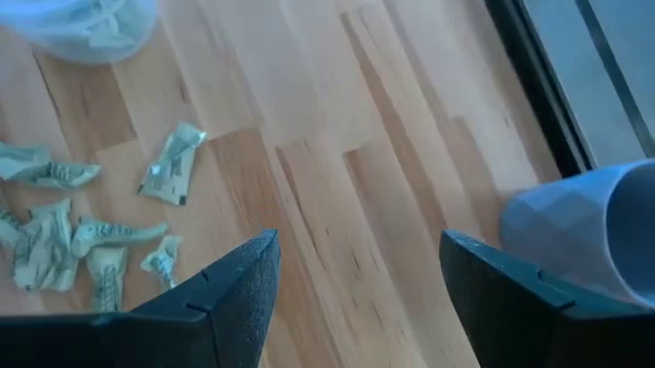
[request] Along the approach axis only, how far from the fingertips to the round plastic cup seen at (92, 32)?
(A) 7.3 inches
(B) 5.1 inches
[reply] B
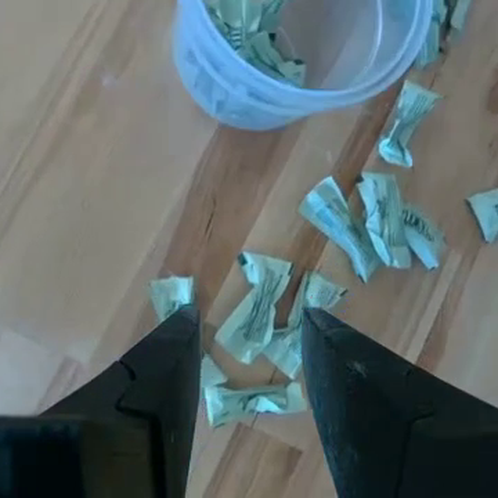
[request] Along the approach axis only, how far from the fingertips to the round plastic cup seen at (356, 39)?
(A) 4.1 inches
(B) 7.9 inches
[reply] B
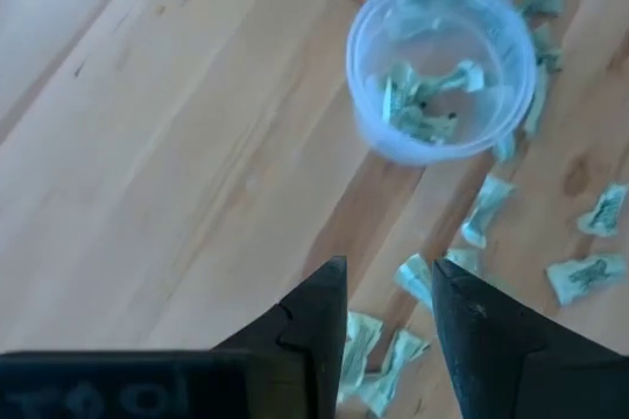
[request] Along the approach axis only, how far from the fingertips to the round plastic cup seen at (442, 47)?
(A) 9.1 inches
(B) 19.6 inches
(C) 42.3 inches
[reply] A
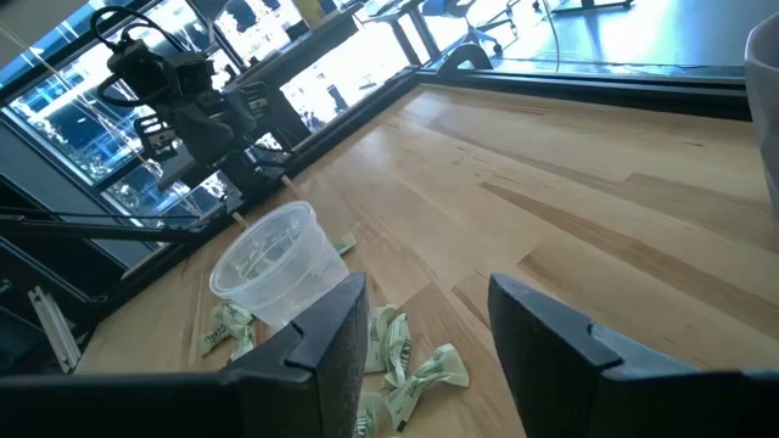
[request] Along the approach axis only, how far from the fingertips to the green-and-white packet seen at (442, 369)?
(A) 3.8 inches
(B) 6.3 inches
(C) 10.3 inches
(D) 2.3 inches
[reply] A
